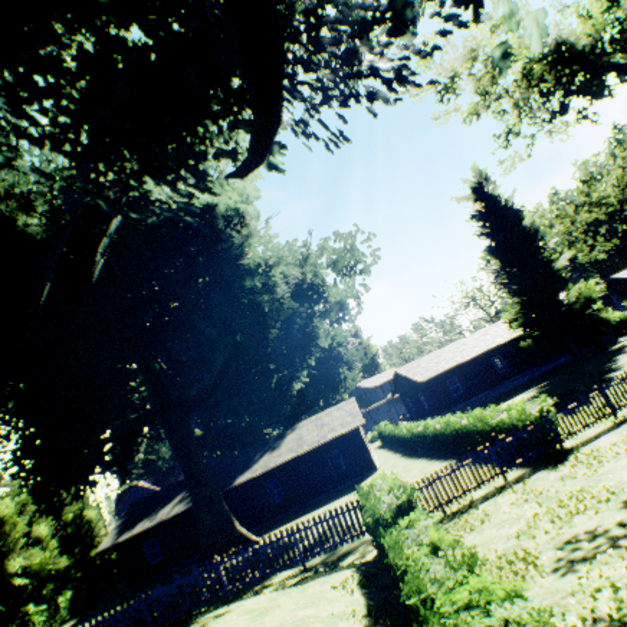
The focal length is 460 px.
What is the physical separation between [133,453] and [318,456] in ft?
42.8

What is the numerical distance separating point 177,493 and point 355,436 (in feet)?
50.0

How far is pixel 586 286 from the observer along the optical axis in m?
37.8

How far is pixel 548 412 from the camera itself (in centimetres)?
1638

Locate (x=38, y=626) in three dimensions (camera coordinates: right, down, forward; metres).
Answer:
(-18.64, 21.38, 31.95)

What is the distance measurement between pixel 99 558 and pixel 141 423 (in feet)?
68.2

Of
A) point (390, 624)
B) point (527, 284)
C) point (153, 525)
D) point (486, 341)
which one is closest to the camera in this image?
point (390, 624)

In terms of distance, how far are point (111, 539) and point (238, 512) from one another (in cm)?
941

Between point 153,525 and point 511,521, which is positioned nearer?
point 511,521

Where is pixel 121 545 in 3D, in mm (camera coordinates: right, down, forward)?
(-14162, 17352, 34663)

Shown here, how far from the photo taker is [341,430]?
33.7 metres

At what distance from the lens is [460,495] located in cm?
1549

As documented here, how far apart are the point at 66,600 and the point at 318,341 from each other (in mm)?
26964

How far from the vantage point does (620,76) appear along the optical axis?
970 inches

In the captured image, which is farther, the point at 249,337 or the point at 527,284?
the point at 527,284

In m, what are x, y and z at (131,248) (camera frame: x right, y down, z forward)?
(-9.54, -3.39, 25.13)

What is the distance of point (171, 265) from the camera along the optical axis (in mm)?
27353

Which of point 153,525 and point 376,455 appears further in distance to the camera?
point 376,455

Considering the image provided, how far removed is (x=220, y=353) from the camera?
28295mm

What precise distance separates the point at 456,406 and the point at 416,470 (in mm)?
17091

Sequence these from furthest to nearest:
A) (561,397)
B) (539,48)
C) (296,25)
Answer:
(561,397)
(539,48)
(296,25)

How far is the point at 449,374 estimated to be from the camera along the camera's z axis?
42.2 m

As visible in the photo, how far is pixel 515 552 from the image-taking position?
32.5ft
